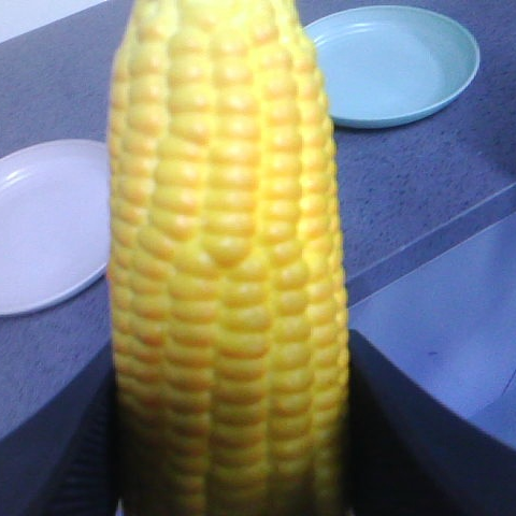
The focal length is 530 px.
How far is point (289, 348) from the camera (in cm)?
8.9
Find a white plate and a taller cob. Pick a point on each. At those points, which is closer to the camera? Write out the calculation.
White plate: at (18, 241), depth ~ 49.3 cm
Taller cob: at (226, 274), depth ~ 8.6 cm
Depths: 8.6 < 49.3
Closer: taller cob
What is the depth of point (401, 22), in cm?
60.9
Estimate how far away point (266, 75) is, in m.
0.086
